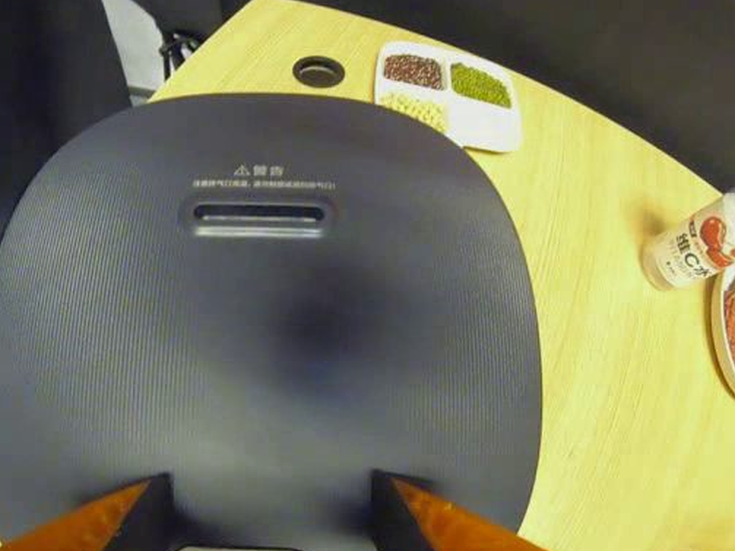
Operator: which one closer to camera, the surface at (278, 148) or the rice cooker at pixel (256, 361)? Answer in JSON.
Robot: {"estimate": "rice cooker at pixel (256, 361)"}
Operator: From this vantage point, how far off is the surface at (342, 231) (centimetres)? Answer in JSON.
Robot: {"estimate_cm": 17}
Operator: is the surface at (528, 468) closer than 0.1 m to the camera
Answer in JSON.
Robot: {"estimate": false}
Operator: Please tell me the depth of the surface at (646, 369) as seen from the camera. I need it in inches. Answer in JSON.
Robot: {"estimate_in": 15}
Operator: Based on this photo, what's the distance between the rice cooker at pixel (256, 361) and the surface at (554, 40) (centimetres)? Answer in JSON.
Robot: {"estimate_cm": 54}
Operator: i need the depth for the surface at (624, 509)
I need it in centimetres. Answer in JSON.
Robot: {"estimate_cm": 32}
